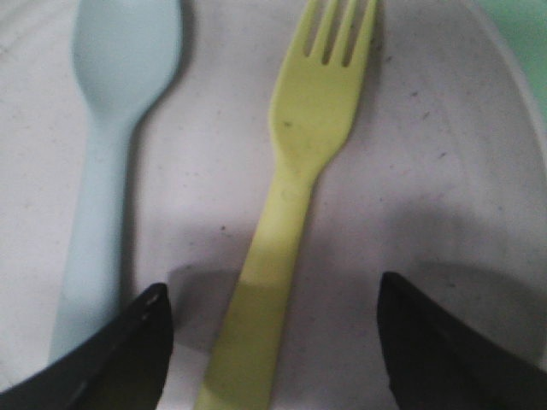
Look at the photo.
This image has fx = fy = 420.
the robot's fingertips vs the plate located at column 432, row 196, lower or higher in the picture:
Lower.
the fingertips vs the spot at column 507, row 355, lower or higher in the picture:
Higher.
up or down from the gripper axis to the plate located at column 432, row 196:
Up.
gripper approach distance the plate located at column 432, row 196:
2.5 centimeters.
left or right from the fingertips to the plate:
Right.
